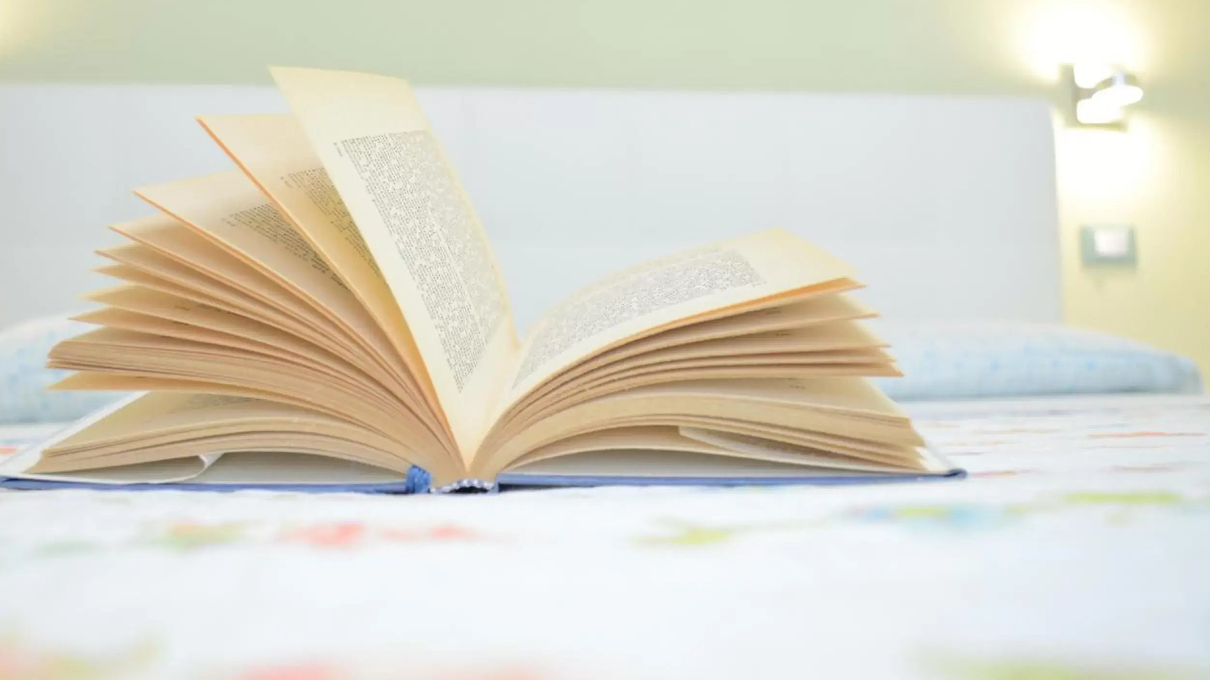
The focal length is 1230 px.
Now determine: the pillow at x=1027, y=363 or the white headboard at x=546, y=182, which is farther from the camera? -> The white headboard.
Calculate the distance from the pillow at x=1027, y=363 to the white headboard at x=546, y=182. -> About 2.6 ft.
